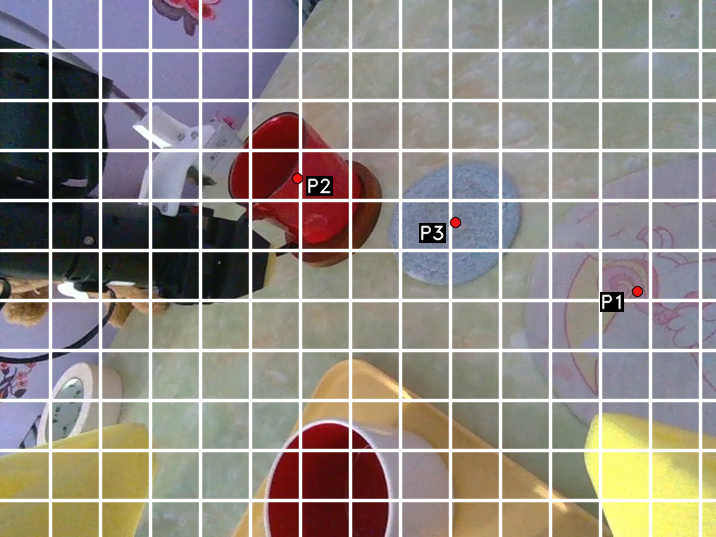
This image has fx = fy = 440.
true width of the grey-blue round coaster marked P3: 0.106 m
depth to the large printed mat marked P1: 0.253 m
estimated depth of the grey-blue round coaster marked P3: 0.338 m
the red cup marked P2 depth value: 0.334 m
